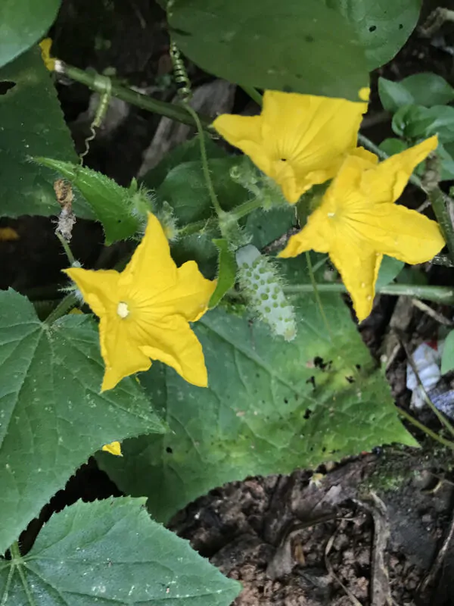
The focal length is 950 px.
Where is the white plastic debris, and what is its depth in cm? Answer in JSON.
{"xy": [424, 372], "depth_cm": 33.9}
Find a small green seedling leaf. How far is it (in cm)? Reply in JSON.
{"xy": [101, 198], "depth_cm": 25.3}
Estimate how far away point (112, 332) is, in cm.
24.7
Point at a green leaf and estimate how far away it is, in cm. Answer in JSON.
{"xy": [261, 405], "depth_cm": 33.0}
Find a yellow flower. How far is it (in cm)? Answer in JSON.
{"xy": [368, 223], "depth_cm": 25.3}
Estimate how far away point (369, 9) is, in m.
0.28
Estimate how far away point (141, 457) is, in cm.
32.8
